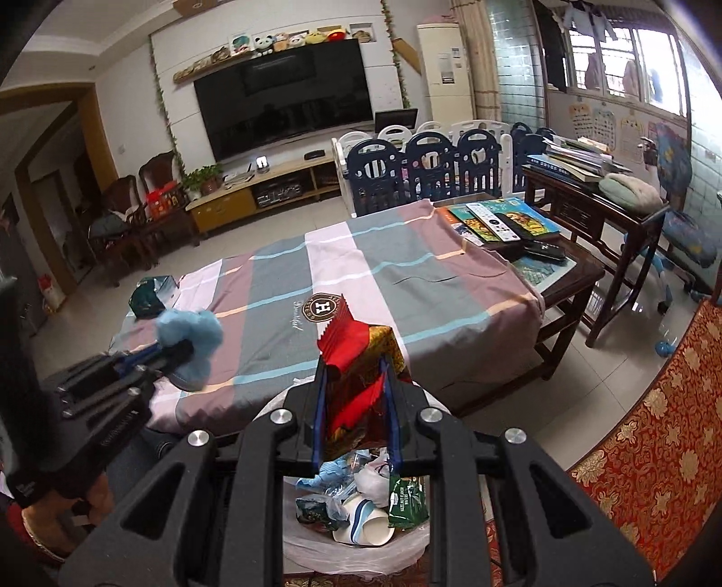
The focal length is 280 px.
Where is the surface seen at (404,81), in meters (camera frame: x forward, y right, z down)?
(2.341, 0.504, -2.290)

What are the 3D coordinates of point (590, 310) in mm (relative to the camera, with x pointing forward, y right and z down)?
(826, 939, 71)

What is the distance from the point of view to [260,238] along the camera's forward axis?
2.123 m

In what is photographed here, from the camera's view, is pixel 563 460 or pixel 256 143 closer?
pixel 563 460

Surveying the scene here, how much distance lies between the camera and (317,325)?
1.638 ft

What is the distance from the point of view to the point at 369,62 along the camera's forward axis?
210.8 centimetres

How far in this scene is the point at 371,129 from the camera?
2559mm

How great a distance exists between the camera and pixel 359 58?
2.050m

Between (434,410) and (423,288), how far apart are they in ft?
1.492

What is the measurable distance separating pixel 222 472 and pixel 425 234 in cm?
69.3

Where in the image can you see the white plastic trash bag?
(307, 551)

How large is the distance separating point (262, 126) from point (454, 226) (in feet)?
8.189

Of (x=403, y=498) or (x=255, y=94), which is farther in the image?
(x=255, y=94)

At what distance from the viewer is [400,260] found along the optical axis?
614 millimetres

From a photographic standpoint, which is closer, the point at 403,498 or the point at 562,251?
the point at 403,498

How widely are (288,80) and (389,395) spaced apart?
2.949 meters

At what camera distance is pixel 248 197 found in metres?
2.290

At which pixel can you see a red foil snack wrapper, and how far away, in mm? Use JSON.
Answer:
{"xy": [356, 361], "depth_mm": 112}

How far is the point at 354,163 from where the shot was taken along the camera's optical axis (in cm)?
158.1
